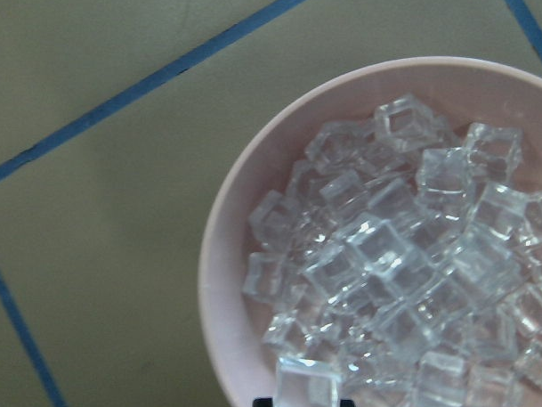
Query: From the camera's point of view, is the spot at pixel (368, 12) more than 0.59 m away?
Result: Nope
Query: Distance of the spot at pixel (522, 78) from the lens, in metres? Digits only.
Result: 0.172
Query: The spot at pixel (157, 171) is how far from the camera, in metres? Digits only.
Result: 0.289
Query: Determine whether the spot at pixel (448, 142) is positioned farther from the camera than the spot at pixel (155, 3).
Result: Nope
